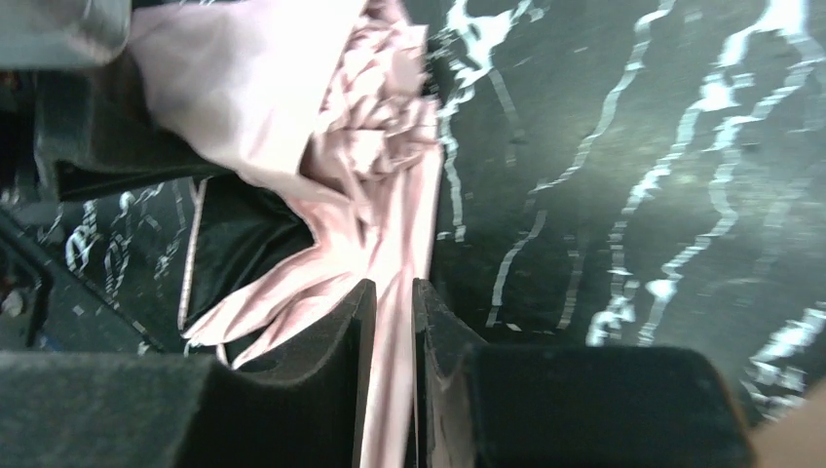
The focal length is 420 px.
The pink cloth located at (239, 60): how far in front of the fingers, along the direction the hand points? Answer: 0.050 m or so.
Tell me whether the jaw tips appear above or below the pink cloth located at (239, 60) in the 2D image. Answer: The jaw tips appear below the pink cloth located at (239, 60) in the 2D image.
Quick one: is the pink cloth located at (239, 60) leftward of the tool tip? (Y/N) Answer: Y
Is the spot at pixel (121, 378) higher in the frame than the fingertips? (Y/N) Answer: N.
